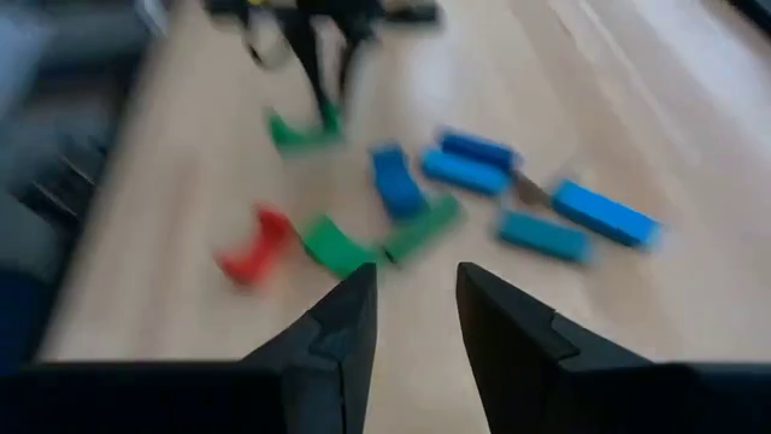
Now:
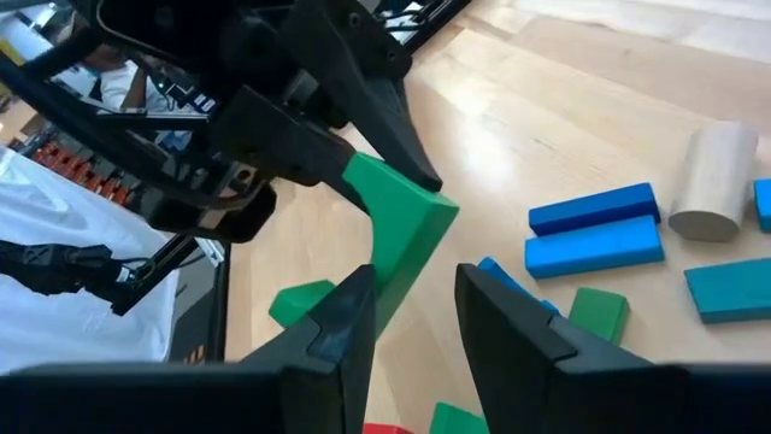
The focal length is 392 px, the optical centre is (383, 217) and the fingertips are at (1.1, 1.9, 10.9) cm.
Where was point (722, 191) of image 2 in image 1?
[547, 175]
